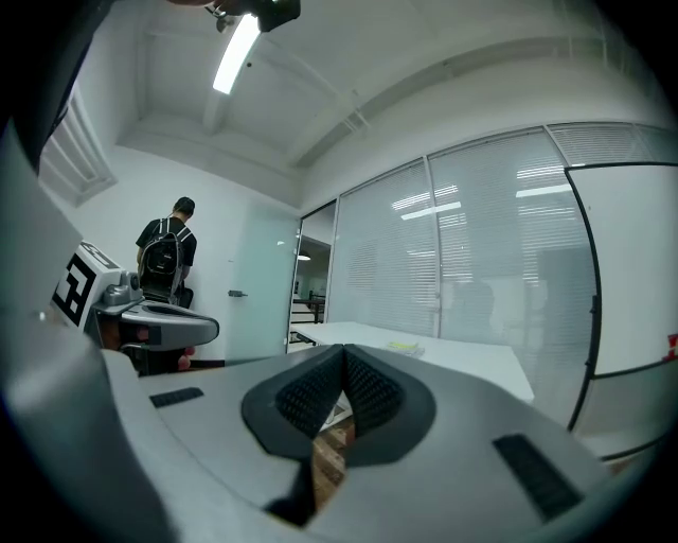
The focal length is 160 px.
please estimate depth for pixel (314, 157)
2.42 m.
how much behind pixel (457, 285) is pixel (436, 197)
0.17 m.
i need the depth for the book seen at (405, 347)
0.67 m.
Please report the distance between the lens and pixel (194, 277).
1.43 m.
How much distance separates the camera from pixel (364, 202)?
1.54 m.
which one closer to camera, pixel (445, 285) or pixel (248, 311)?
Pixel (445, 285).
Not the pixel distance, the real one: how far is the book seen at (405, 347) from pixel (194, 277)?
2.12 m.
